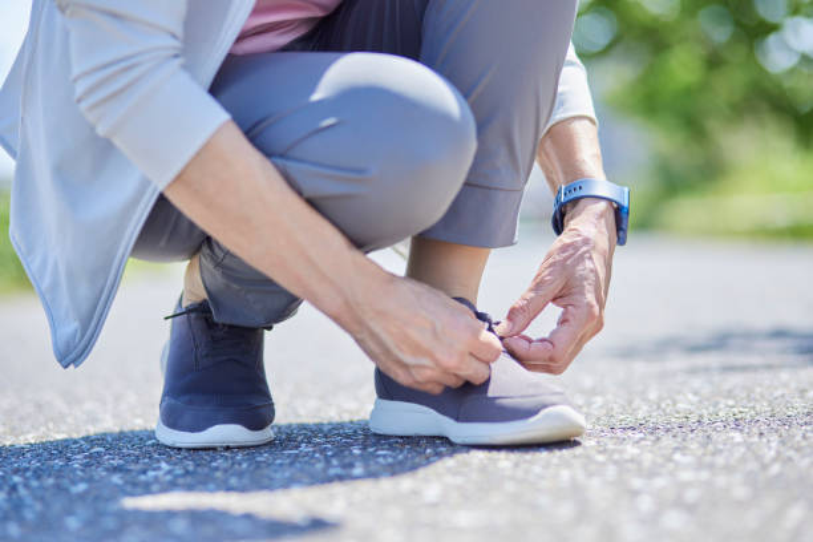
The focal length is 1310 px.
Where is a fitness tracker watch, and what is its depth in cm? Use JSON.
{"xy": [594, 193], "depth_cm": 150.9}
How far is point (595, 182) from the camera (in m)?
1.517
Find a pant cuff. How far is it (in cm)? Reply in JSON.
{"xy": [480, 218], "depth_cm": 143.0}
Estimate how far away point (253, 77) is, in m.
1.364
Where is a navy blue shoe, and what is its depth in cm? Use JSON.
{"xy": [213, 384], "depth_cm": 149.8}
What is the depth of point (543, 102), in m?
1.457
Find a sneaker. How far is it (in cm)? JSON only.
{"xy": [478, 408], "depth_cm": 136.3}
